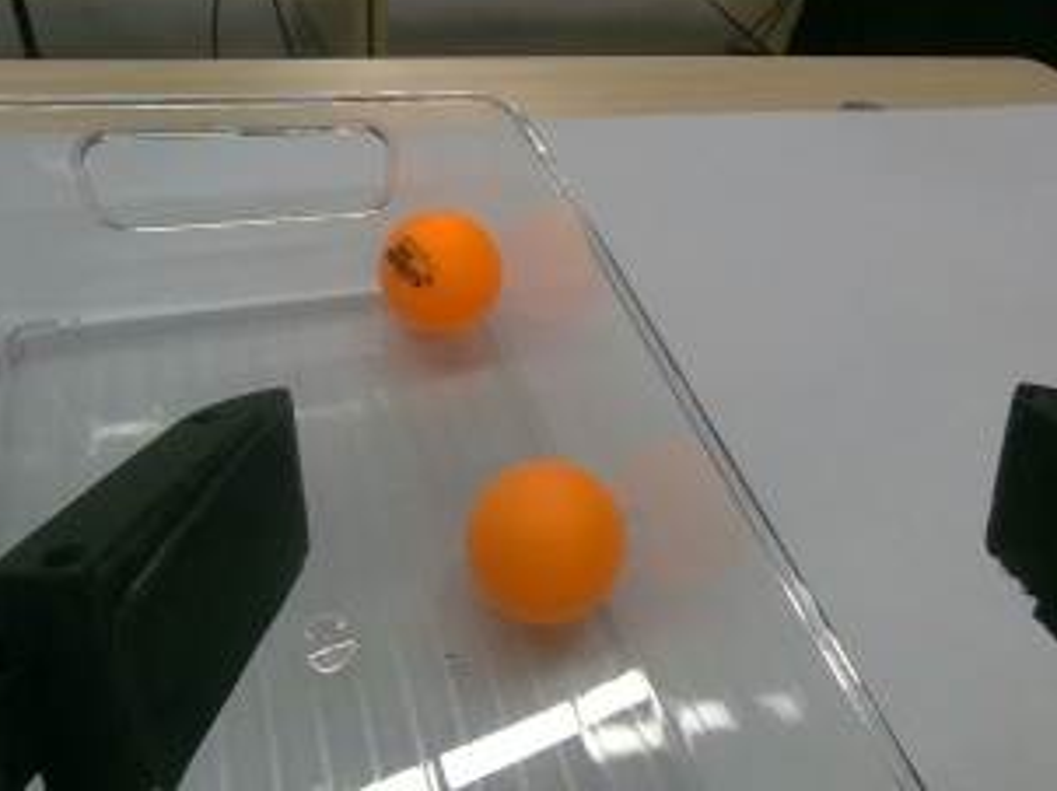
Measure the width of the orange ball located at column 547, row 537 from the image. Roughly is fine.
Around 39 millimeters.
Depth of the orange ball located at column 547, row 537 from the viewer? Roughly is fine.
Around 181 millimeters.
